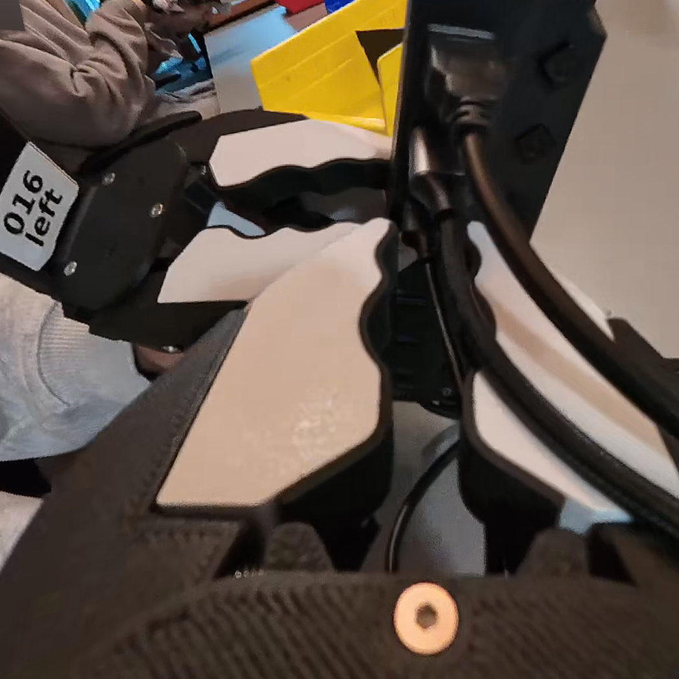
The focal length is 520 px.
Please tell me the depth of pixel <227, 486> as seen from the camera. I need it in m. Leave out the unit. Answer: 0.074
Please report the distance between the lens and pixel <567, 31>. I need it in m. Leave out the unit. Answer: 0.100
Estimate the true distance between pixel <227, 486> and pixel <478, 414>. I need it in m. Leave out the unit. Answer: 0.035
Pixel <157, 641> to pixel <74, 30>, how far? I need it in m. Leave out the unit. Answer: 1.212
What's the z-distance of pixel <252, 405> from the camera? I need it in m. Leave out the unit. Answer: 0.083
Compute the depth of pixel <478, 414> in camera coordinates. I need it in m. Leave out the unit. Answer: 0.077
